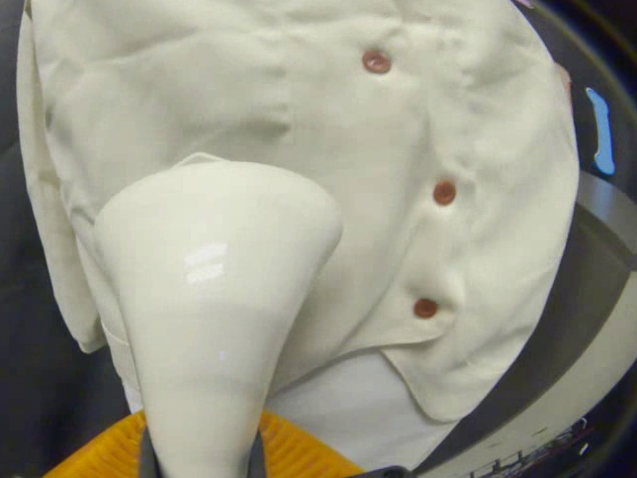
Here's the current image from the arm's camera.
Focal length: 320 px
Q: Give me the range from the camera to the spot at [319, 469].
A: 0.076 m
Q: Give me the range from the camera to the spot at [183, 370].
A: 0.078 m
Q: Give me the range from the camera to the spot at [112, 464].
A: 0.058 m
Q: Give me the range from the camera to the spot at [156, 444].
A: 0.074 m
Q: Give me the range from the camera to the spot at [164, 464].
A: 0.070 m
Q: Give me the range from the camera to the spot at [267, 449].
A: 0.086 m
